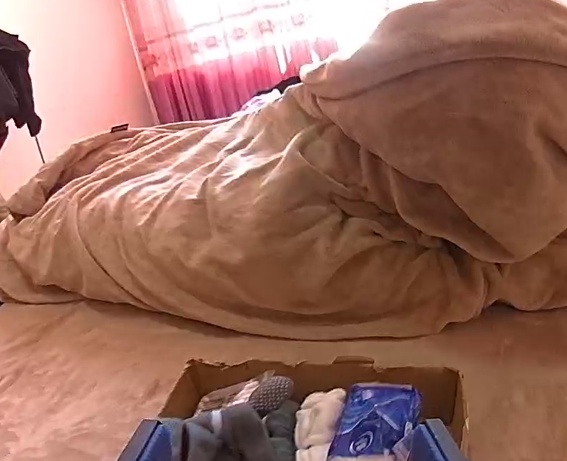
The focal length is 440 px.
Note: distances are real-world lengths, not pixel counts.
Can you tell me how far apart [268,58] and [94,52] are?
1149mm

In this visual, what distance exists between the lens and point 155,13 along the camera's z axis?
276.6cm

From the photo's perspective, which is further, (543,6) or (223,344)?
(223,344)

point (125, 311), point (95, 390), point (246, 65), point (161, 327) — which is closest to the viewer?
point (95, 390)

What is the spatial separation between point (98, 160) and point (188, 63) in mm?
2199

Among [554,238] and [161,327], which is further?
[161,327]

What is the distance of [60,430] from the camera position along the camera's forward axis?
0.428m

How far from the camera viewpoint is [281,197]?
49.4 centimetres

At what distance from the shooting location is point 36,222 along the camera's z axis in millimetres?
767

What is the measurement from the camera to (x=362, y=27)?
2.467m

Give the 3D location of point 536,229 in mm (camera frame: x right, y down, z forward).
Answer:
(247, -10, 382)

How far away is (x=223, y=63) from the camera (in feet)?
9.168

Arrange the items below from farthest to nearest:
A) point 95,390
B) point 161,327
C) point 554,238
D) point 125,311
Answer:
point 125,311, point 161,327, point 95,390, point 554,238

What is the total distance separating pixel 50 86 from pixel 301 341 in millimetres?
2418

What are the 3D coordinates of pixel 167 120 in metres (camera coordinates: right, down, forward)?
(-0.835, -0.827, 3.082)

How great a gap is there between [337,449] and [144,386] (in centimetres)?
29.1

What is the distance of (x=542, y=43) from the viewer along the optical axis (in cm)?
28.0

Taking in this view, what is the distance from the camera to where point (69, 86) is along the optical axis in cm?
236.9

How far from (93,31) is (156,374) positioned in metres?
2.791

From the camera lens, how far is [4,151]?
1.789 m

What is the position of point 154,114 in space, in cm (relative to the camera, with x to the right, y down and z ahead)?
(-95.4, -89.3, 312.8)

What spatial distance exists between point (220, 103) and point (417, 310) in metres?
2.689

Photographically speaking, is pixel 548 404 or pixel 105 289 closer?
pixel 548 404
